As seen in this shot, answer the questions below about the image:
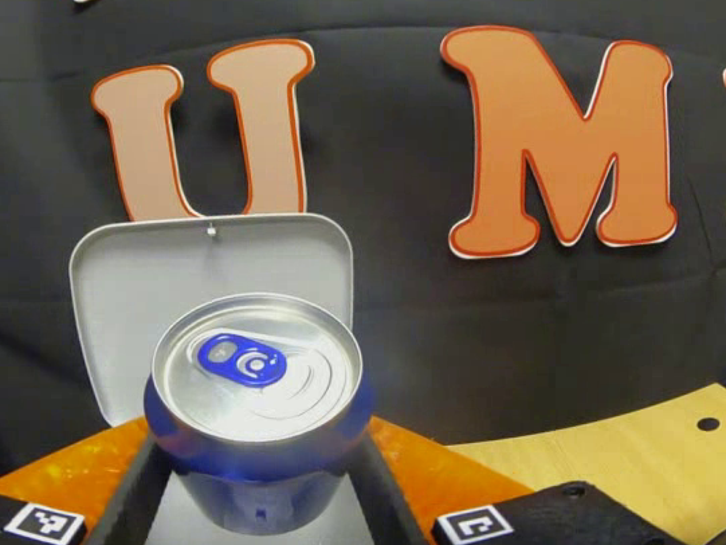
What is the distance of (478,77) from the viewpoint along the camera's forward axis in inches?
19.68

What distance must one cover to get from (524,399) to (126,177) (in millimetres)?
768

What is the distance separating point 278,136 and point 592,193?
45.1 cm

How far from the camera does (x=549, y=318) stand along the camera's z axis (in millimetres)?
622

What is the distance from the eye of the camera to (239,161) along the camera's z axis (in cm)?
54.9

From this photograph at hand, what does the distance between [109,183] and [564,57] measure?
0.73 meters

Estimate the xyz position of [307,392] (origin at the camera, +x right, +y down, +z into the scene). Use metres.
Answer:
(-0.013, 0.036, 0.108)

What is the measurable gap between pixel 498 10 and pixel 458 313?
1.612 ft

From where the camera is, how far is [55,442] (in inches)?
24.03

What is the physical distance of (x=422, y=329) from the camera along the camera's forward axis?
2.037 ft

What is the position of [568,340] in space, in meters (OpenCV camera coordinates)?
(0.339, 0.133, 0.639)

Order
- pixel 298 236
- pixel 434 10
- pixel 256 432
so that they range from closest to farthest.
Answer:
pixel 256 432 < pixel 298 236 < pixel 434 10

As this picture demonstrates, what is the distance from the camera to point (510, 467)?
0.67m

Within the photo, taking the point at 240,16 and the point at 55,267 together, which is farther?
the point at 55,267

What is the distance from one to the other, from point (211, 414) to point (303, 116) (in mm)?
503

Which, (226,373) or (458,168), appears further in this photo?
(458,168)

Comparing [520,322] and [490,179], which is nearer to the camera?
[490,179]

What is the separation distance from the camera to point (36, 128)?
0.51 metres

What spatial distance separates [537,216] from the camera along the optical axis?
562 millimetres

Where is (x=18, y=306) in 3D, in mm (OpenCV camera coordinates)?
(-571, 92, 556)

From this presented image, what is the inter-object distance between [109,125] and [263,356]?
0.62 meters

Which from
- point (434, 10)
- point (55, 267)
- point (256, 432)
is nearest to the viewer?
point (256, 432)

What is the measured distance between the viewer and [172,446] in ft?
0.34
